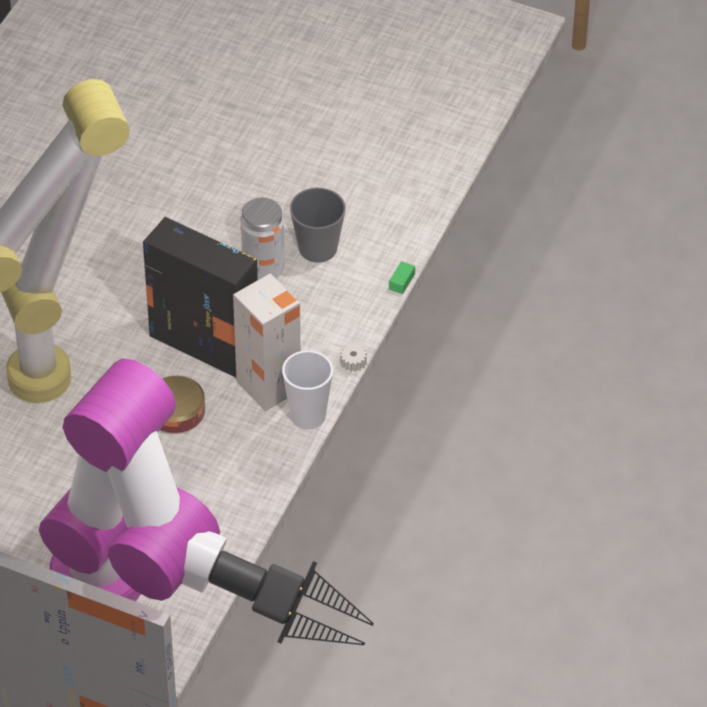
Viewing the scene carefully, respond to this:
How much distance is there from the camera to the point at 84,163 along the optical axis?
405.7 cm

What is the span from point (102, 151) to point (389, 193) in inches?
27.93

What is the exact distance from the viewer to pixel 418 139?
4.716 meters

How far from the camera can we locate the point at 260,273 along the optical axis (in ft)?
14.793

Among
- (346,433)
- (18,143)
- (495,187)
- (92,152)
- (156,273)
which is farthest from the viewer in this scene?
(495,187)

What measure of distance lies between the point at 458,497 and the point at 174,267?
1.054m

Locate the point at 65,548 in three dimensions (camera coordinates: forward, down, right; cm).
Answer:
(405.3, 25.8, -38.2)

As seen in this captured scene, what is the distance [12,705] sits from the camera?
4.176 metres

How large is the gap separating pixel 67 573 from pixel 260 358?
41.5 centimetres

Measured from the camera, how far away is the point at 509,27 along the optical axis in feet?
15.994

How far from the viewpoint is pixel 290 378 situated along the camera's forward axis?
4324mm

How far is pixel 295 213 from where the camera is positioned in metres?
4.529

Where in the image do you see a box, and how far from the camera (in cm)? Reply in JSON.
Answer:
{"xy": [265, 339], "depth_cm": 424.8}

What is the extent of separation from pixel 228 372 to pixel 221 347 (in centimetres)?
5.0

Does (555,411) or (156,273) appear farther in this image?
(555,411)

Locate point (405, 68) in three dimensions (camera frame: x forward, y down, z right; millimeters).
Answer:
(4815, -448, 82)

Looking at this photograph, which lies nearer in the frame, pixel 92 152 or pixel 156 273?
pixel 92 152

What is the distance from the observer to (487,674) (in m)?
4.960
